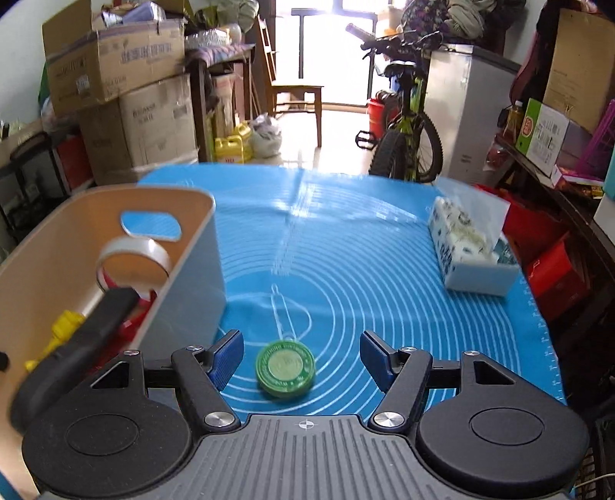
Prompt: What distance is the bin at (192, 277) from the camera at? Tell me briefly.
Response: About 17.8 cm.

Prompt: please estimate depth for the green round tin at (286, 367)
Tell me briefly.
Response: 21.8 cm or so.

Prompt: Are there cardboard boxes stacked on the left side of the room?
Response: Yes, there are.

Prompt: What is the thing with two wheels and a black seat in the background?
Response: A bicycle

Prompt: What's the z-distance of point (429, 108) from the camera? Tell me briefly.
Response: I'd estimate 144.7 cm.

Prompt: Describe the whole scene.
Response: A table with a blue covering holds a small round green item, a tissue box and an open bin with several things inside, with a dark gripper at the bottom of the view. Behind it is a cluttered room with stacked cardboard boxes, a wooden chair and a bicycle near a bright doorway.

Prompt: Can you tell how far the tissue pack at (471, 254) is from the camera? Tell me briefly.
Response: Roughly 27.2 cm.

